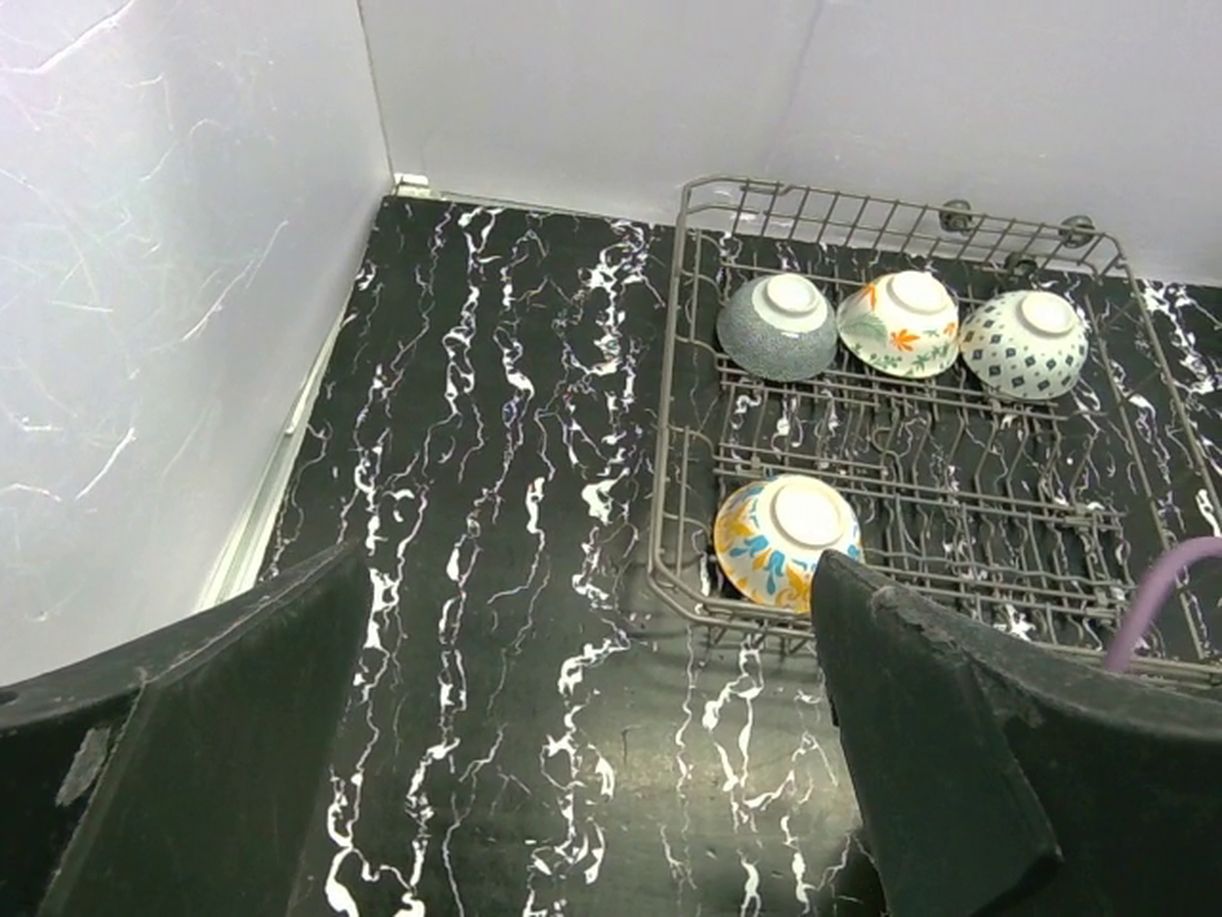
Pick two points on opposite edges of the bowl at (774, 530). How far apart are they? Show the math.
Actual span ≈ 10.7 cm
Edges: (735, 586), (834, 488)
Apparent span = √((834 − 735)² + (586 − 488)²) = 139 px
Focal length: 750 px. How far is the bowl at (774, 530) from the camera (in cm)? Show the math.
Distance from the camera = focal length × actual span / apparent span = 750 × 10.7 / 139 = 57.7 cm
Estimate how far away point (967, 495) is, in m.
0.65
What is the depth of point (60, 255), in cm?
38.8
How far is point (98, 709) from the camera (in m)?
0.07
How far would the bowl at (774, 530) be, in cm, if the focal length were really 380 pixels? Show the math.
Distance from the camera = focal length × actual span / apparent span = 380 × 10.7 / 139 = 29.3 cm
